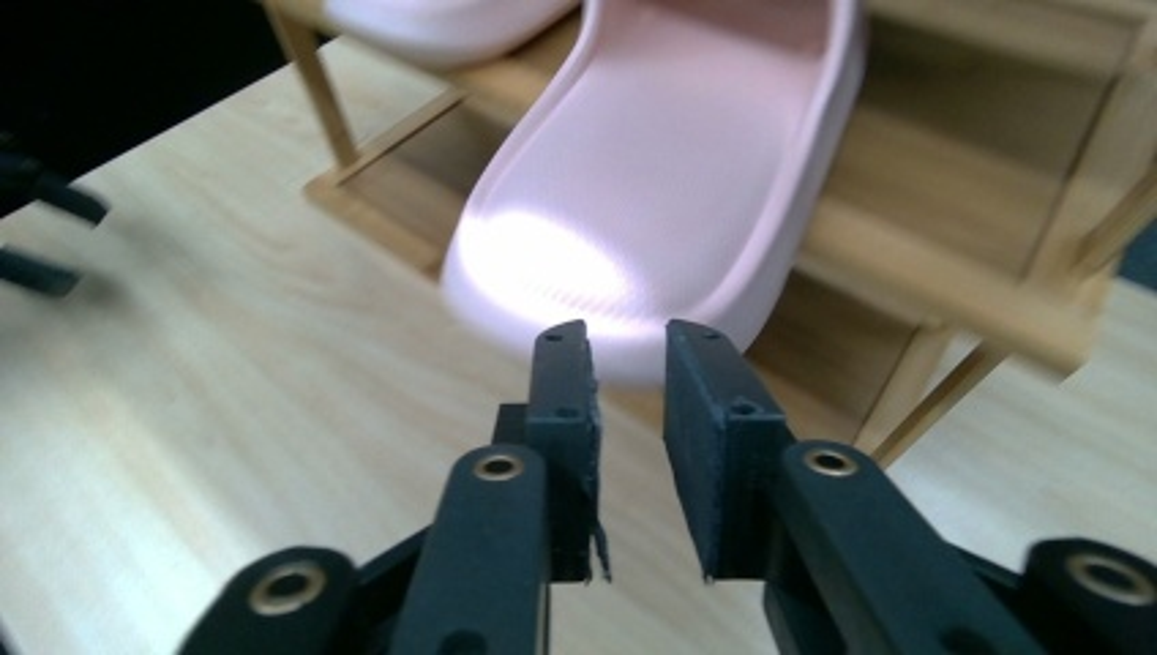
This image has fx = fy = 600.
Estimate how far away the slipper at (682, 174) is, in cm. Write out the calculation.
Physical span ≈ 10.5 cm
Endpoints: (526, 115), (807, 222)
Span in the image = sqrt((807 - 526)^2 + (222 - 115)^2) = 301 px
Distance = focal length * physical span / span in the image = 600 * 10.5 / 301 = 20.9 cm
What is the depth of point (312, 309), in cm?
42.1
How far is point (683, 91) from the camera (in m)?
0.221
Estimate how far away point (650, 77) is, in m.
0.225
